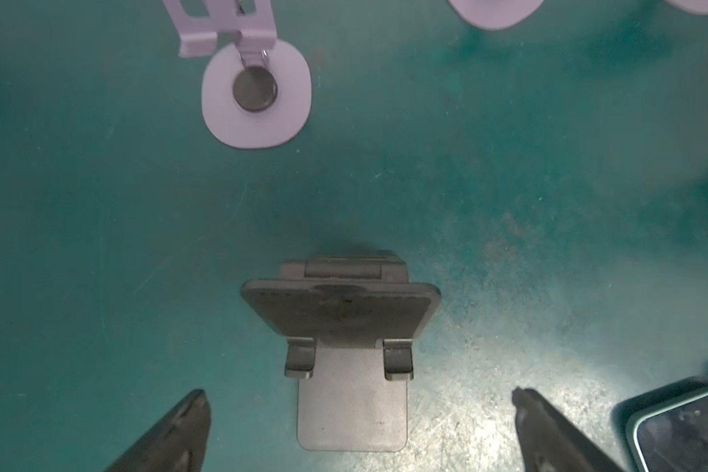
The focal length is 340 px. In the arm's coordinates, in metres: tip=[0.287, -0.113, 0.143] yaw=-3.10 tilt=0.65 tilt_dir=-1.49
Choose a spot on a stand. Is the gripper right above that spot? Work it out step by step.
Stand: at (344, 315)
Spot straight below the gripper: (363, 338)
Offset right in the picture ≈ -0.006 m
Offset up in the picture ≈ 0.022 m
Picture right, in the arm's axes = (cos(yaw), sin(yaw)) = (cos(-3.10), sin(-3.10)) = (-0.999, -0.042)
Picture up, in the arm's axes = (-sin(yaw), cos(yaw)) = (0.042, -0.999)
Move = offset right × picture right + offset up × picture up = -0.006 × (-0.999, -0.042) + 0.022 × (0.042, -0.999) = (0.007, -0.022) m
New position = tip + move = (0.287, -0.113) + (0.007, -0.022) = (0.294, -0.135) m
Distance to move = √(0.007² + (-0.022)²) = 0.023 m
Lined up (within 0.02 m)? 0.023 ≥ 0.02, so no
